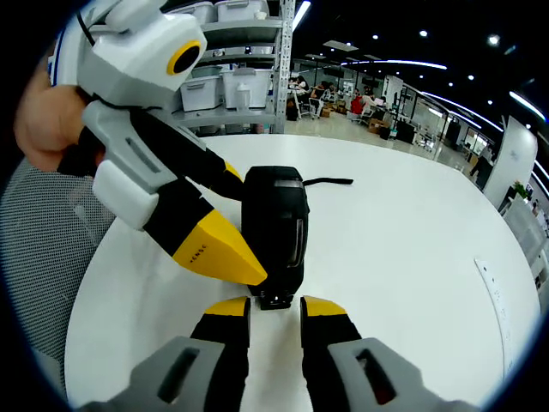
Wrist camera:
Does the spot at pixel (367, 299) fall at a range of less than 3 inches from the camera? Write 1 for yes and 0 for no.

0

Does the spot at pixel (388, 314) fall at a range of less than 9.7 inches from the camera? Write 1 for yes and 0 for no.

1

Does the spot at pixel (354, 130) fall at a range of less than 70 inches from the camera? Write 1 for yes and 0 for no.

0

Does the spot at pixel (135, 265) fall at a range of less than 3.1 inches from the camera? Write 1 for yes and 0 for no.

0

Does the spot at pixel (194, 293) fall at a range of less than 2.2 inches from the camera? Write 1 for yes and 0 for no.

0

Does the spot at pixel (400, 158) fall at a range of less than 10 inches from the camera? Write 1 for yes and 0 for no.

0

